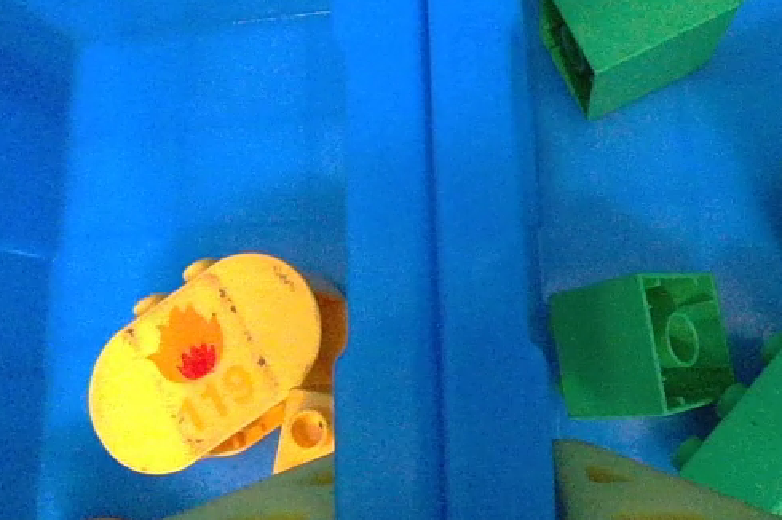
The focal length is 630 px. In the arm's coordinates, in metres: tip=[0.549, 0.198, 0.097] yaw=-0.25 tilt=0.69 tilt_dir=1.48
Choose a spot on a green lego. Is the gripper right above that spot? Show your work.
Green lego: at (635, 10)
Where the gripper would land: (461, 479)
Offset right in the picture ≈ 0.038 m
Offset up in the picture ≈ 0.099 m
Picture right, in the arm's axes = (cos(yaw), sin(yaw)) = (cos(-0.25), sin(-0.25)) = (0.969, -0.247)
Picture up, in the arm's axes = (-sin(yaw), cos(yaw)) = (0.247, 0.969)
Move = offset right × picture right + offset up × picture up = 0.038 × (0.969, -0.247) + 0.099 × (0.247, 0.969) = (0.061, 0.087) m
Goal = tip + move = (0.549, 0.198) + (0.061, 0.087) = (0.610, 0.285) m
Length of the move = √(0.061² + 0.087²) = 0.106 m
Lined up (within 0.02 m)? 0.106 ≥ 0.02, so no
